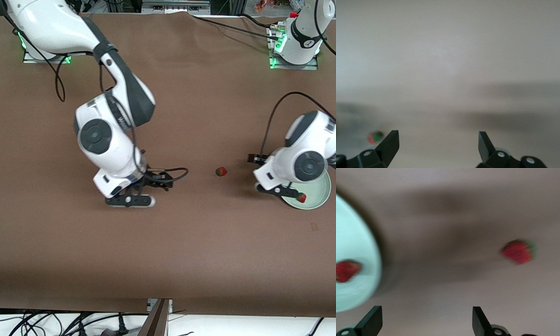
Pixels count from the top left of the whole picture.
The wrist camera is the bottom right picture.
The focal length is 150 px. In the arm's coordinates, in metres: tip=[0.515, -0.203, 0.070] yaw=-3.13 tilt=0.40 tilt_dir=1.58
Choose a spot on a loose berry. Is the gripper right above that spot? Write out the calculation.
Loose berry: at (517, 252)
Going straight down, the gripper lands at: (430, 269)
Gap right in the picture: about 0.120 m
Gap up in the picture: about 0.033 m
Picture right, in the arm's axes = (cos(yaw), sin(yaw)) = (cos(-3.13), sin(-3.13)) = (-1.000, -0.012)
Picture up, in the arm's axes = (-sin(yaw), cos(yaw)) = (0.012, -1.000)
Move = gap right * picture right + gap up * picture up = 0.120 * (-1.000, -0.012) + 0.033 * (0.012, -1.000) = (-0.120, -0.034) m
New position = tip + move = (0.515, -0.203) + (-0.120, -0.034) = (0.395, -0.237) m
Distance to move = sqrt((-0.120)^2 + (-0.034)^2) = 0.125 m
Lined up (within 0.02 m)? 0.125 >= 0.02, so no
